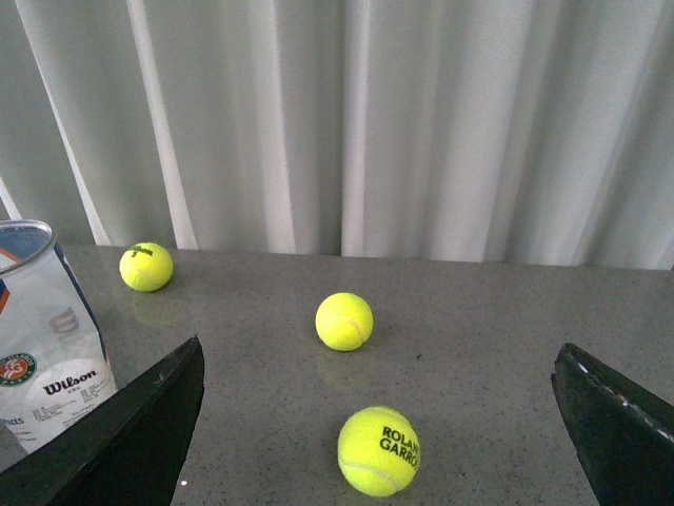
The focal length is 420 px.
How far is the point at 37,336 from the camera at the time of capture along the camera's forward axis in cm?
26.7

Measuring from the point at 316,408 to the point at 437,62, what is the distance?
455 millimetres

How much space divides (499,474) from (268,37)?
0.545 metres

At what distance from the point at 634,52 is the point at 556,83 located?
8.9 centimetres

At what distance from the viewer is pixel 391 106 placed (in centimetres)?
56.8

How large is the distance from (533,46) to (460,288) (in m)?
0.334

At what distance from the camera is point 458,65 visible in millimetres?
547

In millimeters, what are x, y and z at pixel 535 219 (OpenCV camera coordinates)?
(320, -62, 675)

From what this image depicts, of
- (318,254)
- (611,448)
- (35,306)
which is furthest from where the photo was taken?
(318,254)

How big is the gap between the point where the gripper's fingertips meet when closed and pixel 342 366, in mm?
389

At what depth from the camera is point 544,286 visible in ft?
2.039

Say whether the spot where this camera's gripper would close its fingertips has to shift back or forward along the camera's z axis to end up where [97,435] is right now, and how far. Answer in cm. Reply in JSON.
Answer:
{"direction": "back", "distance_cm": 3.3}

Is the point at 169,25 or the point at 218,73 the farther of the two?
the point at 218,73

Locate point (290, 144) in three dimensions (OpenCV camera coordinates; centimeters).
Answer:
(-6.8, -16.1, 59.6)

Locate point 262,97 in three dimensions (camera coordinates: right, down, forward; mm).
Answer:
(-103, -221, 575)

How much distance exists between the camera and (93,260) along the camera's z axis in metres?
0.671

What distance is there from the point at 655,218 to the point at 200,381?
75.6 centimetres

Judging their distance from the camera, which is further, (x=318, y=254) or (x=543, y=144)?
(x=318, y=254)

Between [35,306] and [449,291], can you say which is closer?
[35,306]

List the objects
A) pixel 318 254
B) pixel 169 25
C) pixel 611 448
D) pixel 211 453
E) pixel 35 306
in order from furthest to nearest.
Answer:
pixel 318 254, pixel 169 25, pixel 211 453, pixel 35 306, pixel 611 448

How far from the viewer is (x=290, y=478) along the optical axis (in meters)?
0.361

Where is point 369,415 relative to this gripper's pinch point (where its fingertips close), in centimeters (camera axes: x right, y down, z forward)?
(1.8, 10.7, 24.3)

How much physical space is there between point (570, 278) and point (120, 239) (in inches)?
28.95

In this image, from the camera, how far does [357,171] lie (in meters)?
0.612

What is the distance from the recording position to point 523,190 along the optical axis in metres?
0.660

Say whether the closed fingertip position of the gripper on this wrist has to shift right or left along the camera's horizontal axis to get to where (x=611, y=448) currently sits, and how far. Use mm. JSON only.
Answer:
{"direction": "right", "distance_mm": 46}

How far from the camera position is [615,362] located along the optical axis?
48.8 centimetres
